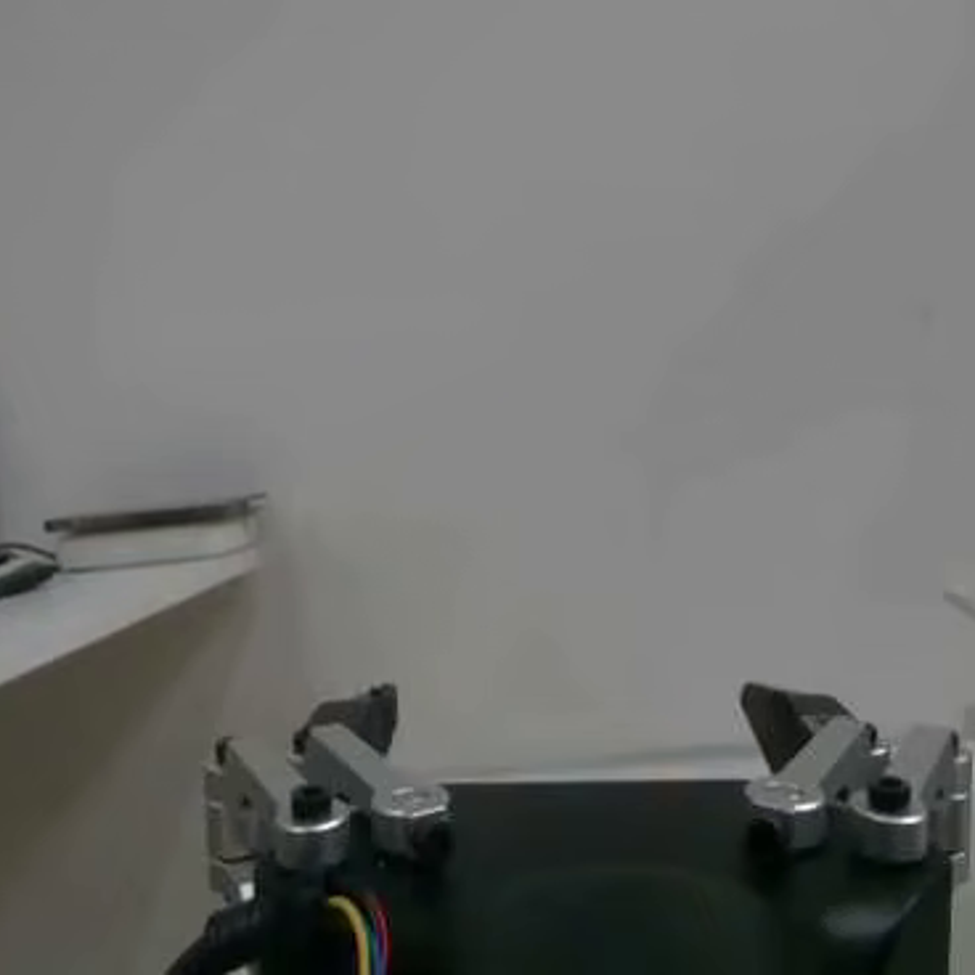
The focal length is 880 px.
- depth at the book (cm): 64.5
